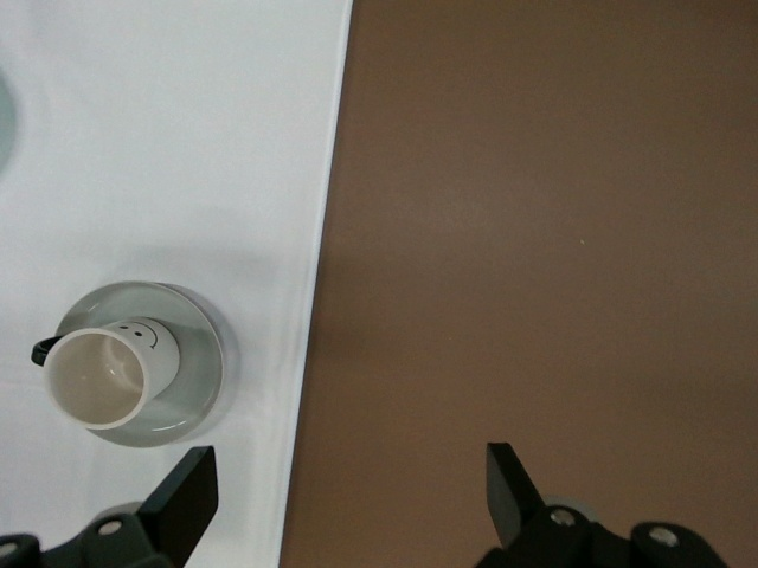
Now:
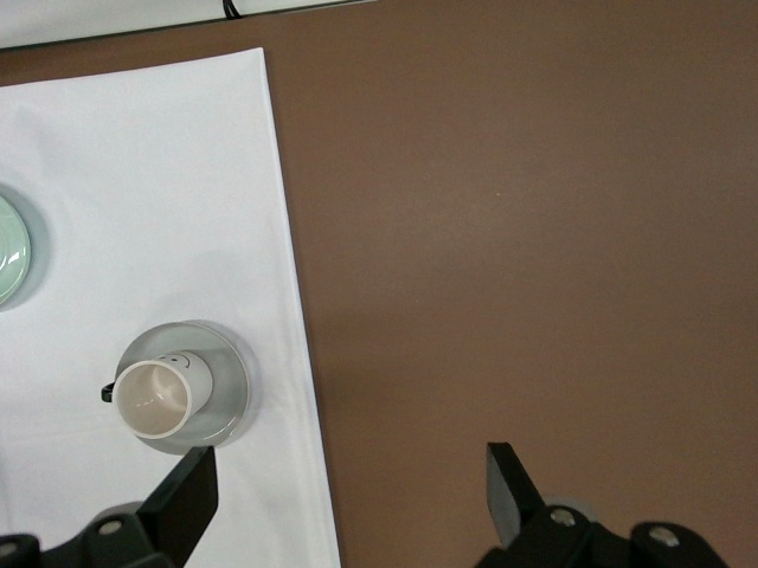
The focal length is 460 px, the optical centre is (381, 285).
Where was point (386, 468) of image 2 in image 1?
[356, 518]
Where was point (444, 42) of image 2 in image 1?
[581, 38]
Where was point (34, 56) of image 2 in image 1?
out of view
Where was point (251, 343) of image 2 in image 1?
[238, 333]
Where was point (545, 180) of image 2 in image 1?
[642, 243]
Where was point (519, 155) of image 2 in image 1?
[623, 204]
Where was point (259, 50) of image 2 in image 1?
out of view
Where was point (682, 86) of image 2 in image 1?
out of view
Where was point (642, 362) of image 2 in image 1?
[680, 479]
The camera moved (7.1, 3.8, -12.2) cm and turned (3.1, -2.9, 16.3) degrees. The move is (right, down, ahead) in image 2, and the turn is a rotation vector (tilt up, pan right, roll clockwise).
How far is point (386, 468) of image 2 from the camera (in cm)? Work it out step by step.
In image 1: (356, 518)
Lens distortion: small
Without the rotation = (356, 518) rotated by (-3.1, 2.9, -16.3) degrees = (451, 545)
Shift in y = 545 − 468 = 77 px
Pixels from centre = 545 − 285 = 260 px
Depth = (focal length × move down − pixels from centre × move ahead) ÷ shift = (460 × 3.8 − 260 × (-12.2)) ÷ 77 = (1748 − (-3172)) ÷ 77 = 4920 ÷ 77 = 63.9 cm
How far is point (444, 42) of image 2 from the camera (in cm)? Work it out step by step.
In image 1: (581, 38)
Lens distortion: small
Without the rotation = (581, 38) rotated by (-3.1, 2.9, -16.3) degrees = (529, 16)
Shift in x = 529 − 444 = 85 px
Pixels from centre = 529 − 381 = 148 px
Depth = (focal length × move right − pixels from centre × move ahead) ÷ shift = (460 × 7.1 − 148 × (-12.2)) ÷ 85 = (3266 − (-1805.6)) ÷ 85 = 5071.6 ÷ 85 = 59.7 cm
